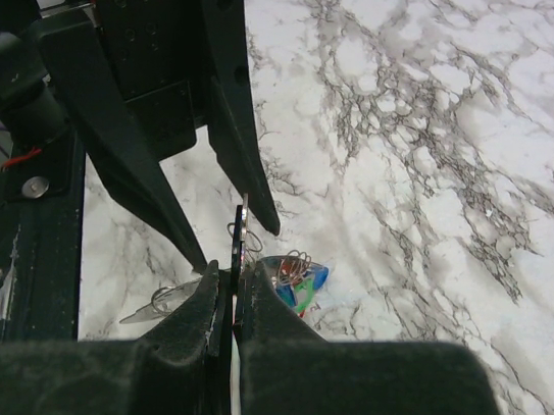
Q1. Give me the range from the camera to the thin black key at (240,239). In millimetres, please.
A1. 148 mm.

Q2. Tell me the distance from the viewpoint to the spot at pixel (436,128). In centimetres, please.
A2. 45.7 cm.

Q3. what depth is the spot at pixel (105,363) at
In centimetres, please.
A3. 3.7 cm.

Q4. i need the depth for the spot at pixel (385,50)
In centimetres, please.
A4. 53.9 cm.

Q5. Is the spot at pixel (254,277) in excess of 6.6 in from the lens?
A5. No.

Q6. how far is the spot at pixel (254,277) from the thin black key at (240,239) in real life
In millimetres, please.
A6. 30 mm.

